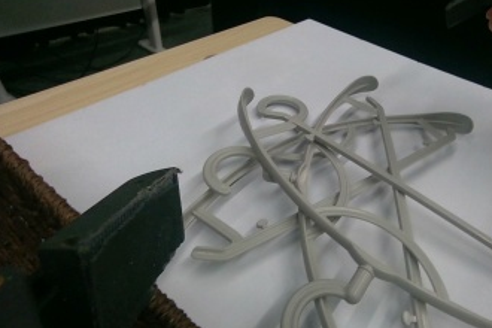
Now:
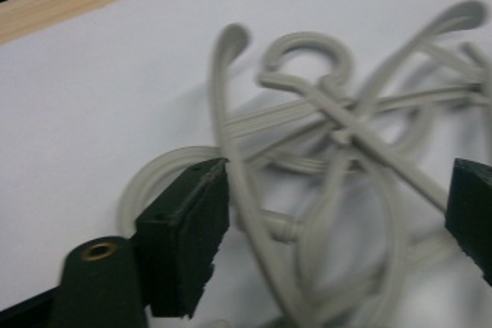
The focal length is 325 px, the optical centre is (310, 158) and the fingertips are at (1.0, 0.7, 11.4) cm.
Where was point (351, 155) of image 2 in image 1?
[316, 148]
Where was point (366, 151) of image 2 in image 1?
[325, 145]
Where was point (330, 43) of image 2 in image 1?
[292, 100]
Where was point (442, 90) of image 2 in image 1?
[358, 121]
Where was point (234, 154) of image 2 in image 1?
[261, 146]
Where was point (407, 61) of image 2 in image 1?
[339, 107]
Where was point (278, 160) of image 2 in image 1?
[276, 155]
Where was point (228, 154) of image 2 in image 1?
[259, 145]
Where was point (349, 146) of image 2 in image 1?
[314, 142]
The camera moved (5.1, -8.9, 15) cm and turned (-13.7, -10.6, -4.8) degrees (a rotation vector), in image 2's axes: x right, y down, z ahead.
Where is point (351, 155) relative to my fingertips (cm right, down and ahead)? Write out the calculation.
Same point in image 1: (316, 148)
Lens distortion: small
Without the rotation = (316, 148) rotated by (13.7, 10.6, 4.8) degrees = (383, 70)
Parallax in y = 70 − 155 = -85 px
Pixels from centre = 70 − 158 = -88 px
Depth = (focal length × move down − pixels from centre × move ahead) / parallax = (325 × (-8.9) − (-88) × 15) / (-85) = (-2892.5 − (-1320)) / (-85) = -1572.5 / (-85) = 18.5 cm
Right of the camera = (x − centre x) × depth / focal length = (351 − 310) × 18.5 / 325 = 2.3 cm
Down from the camera = (y − centre y) × depth / focal length = (155 − 158) × 18.5 / 325 = -0.2 cm
Offset = (right, down, depth) − fingertips = (2.3, -0.2, 18.5) − (1.0, 0.7, 11.4) = (1.3, -0.9, 7.1) cm
Between the fingers? no
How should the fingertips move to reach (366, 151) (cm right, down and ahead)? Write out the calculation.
Same point in image 1: (325, 145)
Lens distortion: small
Without the rotation = (325, 145) rotated by (13.7, 10.6, 4.8) degrees = (393, 67)
Parallax in y = 67 − 151 = -84 px
Pixels from centre = 67 − 158 = -91 px
Depth = (focal length × move down − pixels from centre × move ahead) / parallax = (325 × (-8.9) − (-91) × 15) / (-84) = (-2892.5 − (-1365)) / (-84) = -1527.5 / (-84) = 18.2 cm
Right of the camera = (x − centre x) × depth / focal length = (366 − 310) × 18.2 / 325 = 3.1 cm
Down from the camera = (y − centre y) × depth / focal length = (151 − 158) × 18.2 / 325 = -0.4 cm
Offset = (right, down, depth) − fingertips = (3.1, -0.4, 18.2) − (1.0, 0.7, 11.4) = (2.1, -1.1, 6.8) cm
Between the fingers? no
